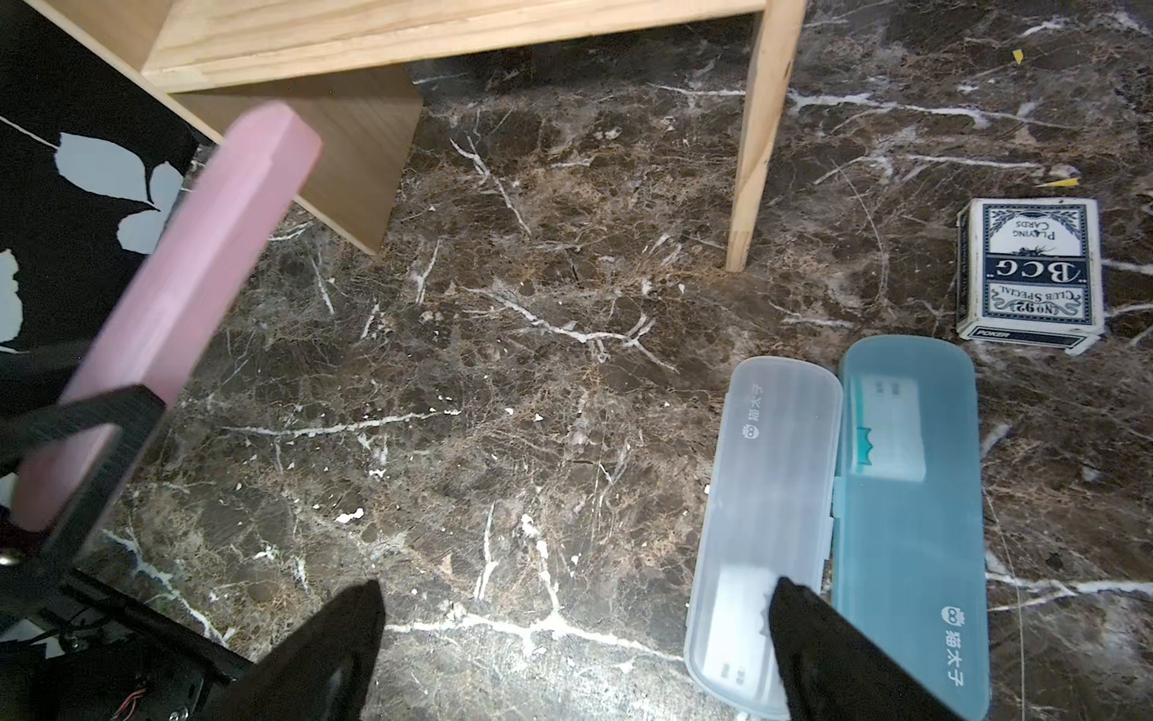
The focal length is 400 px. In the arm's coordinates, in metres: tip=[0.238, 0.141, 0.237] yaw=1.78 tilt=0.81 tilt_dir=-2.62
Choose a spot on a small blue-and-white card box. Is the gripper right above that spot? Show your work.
Small blue-and-white card box: pixel (1030, 296)
Spot straight below the gripper: (665, 536)
Offset right in the picture ≈ 0.246 m
Offset up in the picture ≈ 0.145 m
Picture right, in the arm's axes = (cos(yaw), sin(yaw)) = (cos(1.78), sin(1.78)) = (-0.208, 0.978)
Picture up, in the arm's axes = (-sin(yaw), cos(yaw)) = (-0.978, -0.208)
Move = offset right × picture right + offset up × picture up = 0.246 × (-0.208, 0.978) + 0.145 × (-0.978, -0.208) = (-0.193, 0.210) m
New position = tip + move = (0.238, 0.141) + (-0.193, 0.210) = (0.045, 0.351) m
Distance to move = √((-0.193)² + 0.210²) = 0.285 m
Lined up (within 0.02 m)? 0.285 ≥ 0.02, so no
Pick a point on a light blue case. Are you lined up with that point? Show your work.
Light blue case: pixel (907, 489)
Spot straight below the gripper: (665, 536)
Offset right in the picture ≈ 0.156 m
Offset up in the picture ≈ 0.031 m
Picture right, in the arm's axes = (cos(yaw), sin(yaw)) = (cos(1.78), sin(1.78)) = (-0.208, 0.978)
Picture up, in the arm's axes = (-sin(yaw), cos(yaw)) = (-0.978, -0.208)
Move = offset right × picture right + offset up × picture up = 0.156 × (-0.208, 0.978) + 0.031 × (-0.978, -0.208) = (-0.063, 0.146) m
New position = tip + move = (0.238, 0.141) + (-0.063, 0.146) = (0.175, 0.287) m
Distance to move = √((-0.063)² + 0.146²) = 0.159 m
Lined up (within 0.02 m)? 0.159 ≥ 0.02, so no
